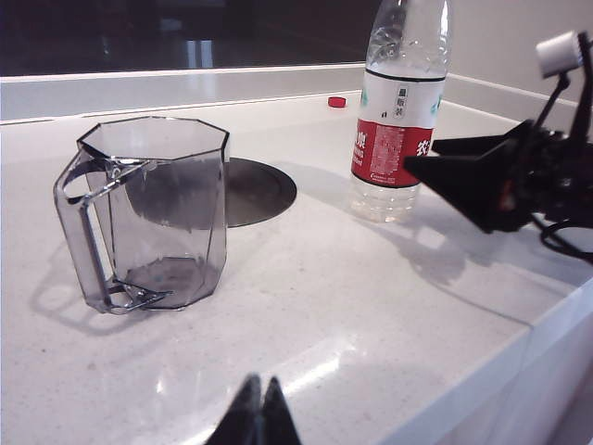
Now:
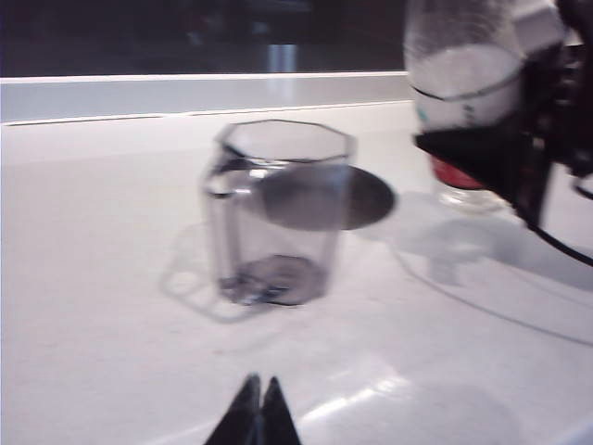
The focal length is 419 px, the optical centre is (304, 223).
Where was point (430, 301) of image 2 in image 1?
[320, 289]
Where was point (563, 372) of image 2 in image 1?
[438, 342]
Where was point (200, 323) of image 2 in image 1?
[73, 337]
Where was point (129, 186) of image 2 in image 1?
[3, 197]
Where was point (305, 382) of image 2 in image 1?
[185, 385]
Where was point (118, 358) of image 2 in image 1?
out of view
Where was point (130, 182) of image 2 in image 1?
[4, 192]
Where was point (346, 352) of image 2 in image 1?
[231, 349]
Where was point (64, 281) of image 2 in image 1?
out of view
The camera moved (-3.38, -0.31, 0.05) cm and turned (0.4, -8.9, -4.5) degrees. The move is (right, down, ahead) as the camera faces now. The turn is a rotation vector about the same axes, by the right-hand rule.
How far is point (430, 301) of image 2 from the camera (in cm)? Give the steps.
Same point in image 1: (320, 289)
Lens distortion: small
Without the rotation = (320, 289) rotated by (-0.4, 8.9, 4.5) degrees = (381, 297)
Disparity in x = 381 - 430 = -49 px
Pixels from centre = 381 - 304 = 77 px
Depth = (focal length * move right - pixels from centre * move ahead) / disparity = (419 * (-3.38) - 77 * 0.05) / (-49) = (-1416.22 - 3.85) / (-49) = -1420.07 / (-49) = 29.0 cm
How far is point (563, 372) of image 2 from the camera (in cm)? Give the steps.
Same point in image 1: (438, 342)
Lens distortion: small
Without the rotation = (438, 342) rotated by (-0.4, 8.9, 4.5) degrees = (504, 366)
Disparity in x = 504 - 563 = -59 px
Pixels from centre = 504 - 304 = 200 px
Depth = (focal length * move right - pixels from centre * move ahead) / disparity = (419 * (-3.38) - 200 * 0.05) / (-59) = (-1416.22 - 10) / (-59) = -1426.22 / (-59) = 24.2 cm
